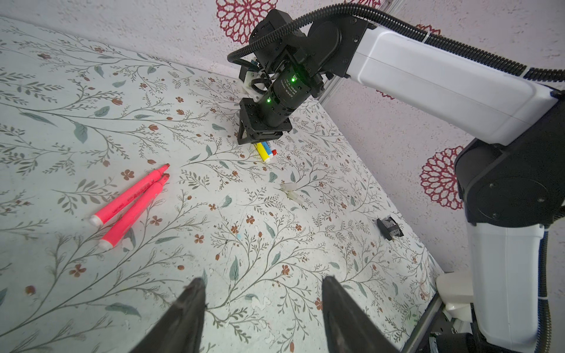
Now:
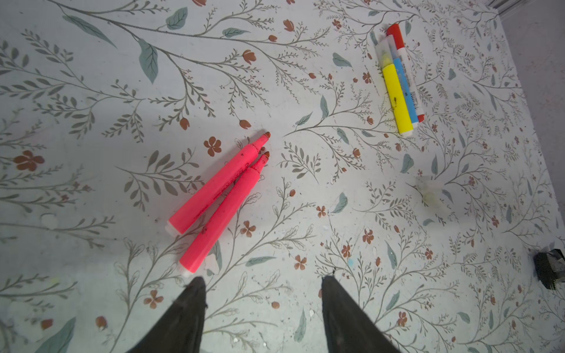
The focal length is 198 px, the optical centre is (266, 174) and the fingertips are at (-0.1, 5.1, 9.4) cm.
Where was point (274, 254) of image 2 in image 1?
[178, 234]
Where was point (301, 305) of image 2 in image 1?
[202, 266]
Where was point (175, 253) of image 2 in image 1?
[97, 239]
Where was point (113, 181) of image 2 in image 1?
[49, 198]
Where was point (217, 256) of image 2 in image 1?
[131, 239]
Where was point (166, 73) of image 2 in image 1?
[93, 138]
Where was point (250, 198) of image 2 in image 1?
[157, 202]
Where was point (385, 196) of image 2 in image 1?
[260, 196]
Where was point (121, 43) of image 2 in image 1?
[61, 124]
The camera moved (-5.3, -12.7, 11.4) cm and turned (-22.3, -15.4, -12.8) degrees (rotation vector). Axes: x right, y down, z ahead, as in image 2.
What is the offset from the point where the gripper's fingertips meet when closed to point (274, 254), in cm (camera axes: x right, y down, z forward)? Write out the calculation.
Match in image 1: (178, 234)
Lens distortion: small
Without the rotation = (178, 234) rotated by (22.3, 15.4, 12.8) degrees = (236, 141)
Disparity in y = 141 - 254 = -113 px
Pixels from centre = 141 - 174 = -33 px
Depth = (focal length * move down - pixels from centre * move ahead) / disparity = (198 * (-12.7) - (-33) * 11.4) / (-113) = (-2514.6 - (-376.2)) / (-113) = -2138.4 / (-113) = 18.9 cm
Right of the camera ~ 0.8 cm
Down from the camera ~ 7.1 cm
From the fingertips = (right, down, depth) - fingertips = (0.8, 7.1, 18.9) - (-0.1, 5.1, 9.4) = (0.9, 2.0, 9.5) cm
Between the fingers? no
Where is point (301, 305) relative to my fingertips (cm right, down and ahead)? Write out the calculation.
Match in image 1: (202, 266)
Lens distortion: small
Without the rotation = (202, 266) rotated by (22.3, 15.4, 12.8) degrees = (252, 172)
Disparity in y = 172 - 305 = -133 px
Pixels from centre = 172 - 174 = -2 px
Depth = (focal length * move down - pixels from centre * move ahead) / disparity = (198 * (-12.7) - (-2) * 11.4) / (-133) = (-2514.6 - (-22.8)) / (-133) = -2491.8 / (-133) = 18.7 cm
Right of the camera ~ 3.4 cm
Down from the camera ~ 11.6 cm
From the fingertips = (right, down, depth) - fingertips = (3.4, 11.6, 18.7) - (-0.1, 5.1, 9.4) = (3.5, 6.5, 9.3) cm
Between the fingers? no
